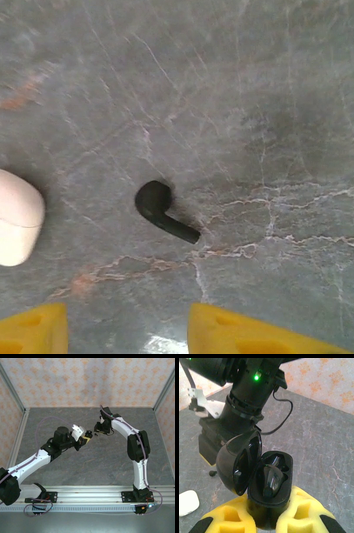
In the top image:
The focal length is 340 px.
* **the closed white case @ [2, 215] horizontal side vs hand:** left
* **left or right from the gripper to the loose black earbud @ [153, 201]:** right
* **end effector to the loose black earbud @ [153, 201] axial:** 5.7 cm
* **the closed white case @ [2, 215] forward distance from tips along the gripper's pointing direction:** 7.2 cm
